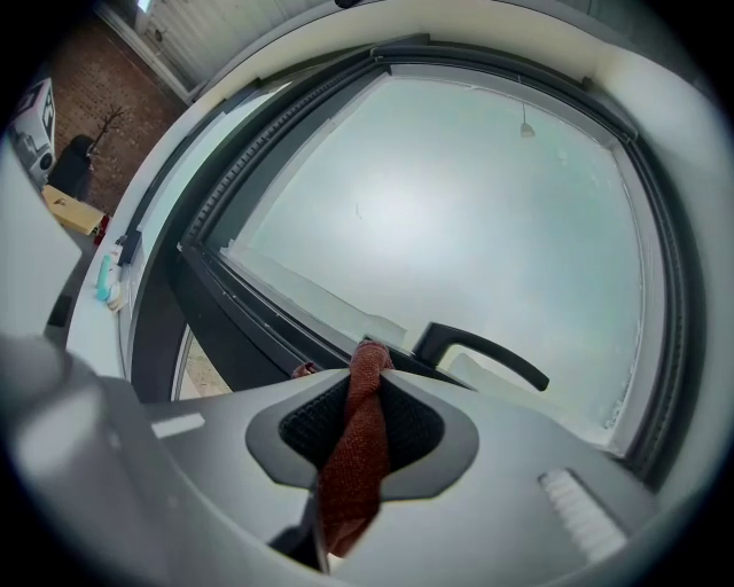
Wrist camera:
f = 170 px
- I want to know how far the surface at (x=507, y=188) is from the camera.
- The distance between the camera and the surface at (x=507, y=188) comes out to 7.6 inches.
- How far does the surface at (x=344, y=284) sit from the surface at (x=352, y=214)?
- Measured point to point, the surface at (x=352, y=214) and the surface at (x=344, y=284) are 4.1 inches apart.
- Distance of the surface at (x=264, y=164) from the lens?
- In camera coordinates, the surface at (x=264, y=164) has a depth of 10.6 inches.
